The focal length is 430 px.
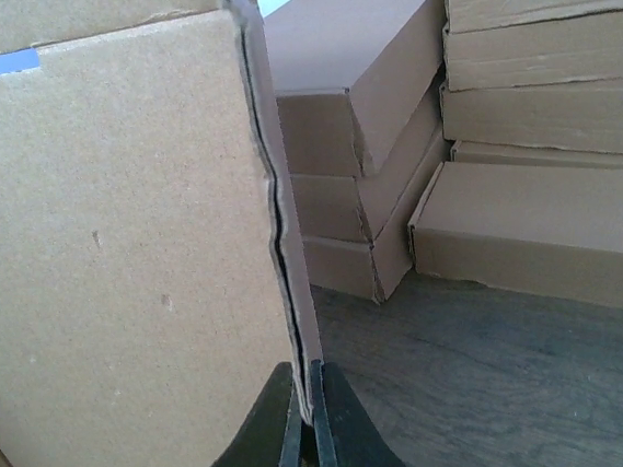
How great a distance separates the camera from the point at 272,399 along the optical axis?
0.245ft

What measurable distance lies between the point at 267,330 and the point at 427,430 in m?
0.189

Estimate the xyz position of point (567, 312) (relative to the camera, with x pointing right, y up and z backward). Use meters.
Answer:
(0.185, -0.057, -0.311)

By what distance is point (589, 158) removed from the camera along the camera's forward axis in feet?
1.150

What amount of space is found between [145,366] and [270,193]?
0.088 metres

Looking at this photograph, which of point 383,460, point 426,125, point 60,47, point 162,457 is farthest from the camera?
point 426,125

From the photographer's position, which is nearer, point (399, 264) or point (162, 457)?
point (162, 457)

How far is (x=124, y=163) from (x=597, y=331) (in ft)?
1.036

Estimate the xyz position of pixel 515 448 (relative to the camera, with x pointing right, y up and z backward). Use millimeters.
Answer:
(121, -128, -254)

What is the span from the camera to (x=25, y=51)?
4.39 inches

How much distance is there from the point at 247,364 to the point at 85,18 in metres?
0.114

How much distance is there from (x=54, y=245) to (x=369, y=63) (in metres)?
0.214

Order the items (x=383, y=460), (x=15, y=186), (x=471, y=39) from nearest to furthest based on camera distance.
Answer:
(x=383, y=460) → (x=15, y=186) → (x=471, y=39)

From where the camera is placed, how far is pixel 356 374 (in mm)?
318

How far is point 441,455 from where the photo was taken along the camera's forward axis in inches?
10.32

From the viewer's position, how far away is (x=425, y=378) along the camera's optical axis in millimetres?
302

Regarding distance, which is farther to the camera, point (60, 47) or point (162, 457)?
point (162, 457)

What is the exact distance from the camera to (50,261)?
0.141 metres

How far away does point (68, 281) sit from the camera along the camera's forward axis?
0.470 feet

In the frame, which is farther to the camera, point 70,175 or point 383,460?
point 70,175

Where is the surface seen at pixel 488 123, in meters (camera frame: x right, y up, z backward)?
(0.161, 0.101, -0.392)

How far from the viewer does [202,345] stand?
0.147m

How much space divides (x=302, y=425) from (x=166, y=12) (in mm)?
99
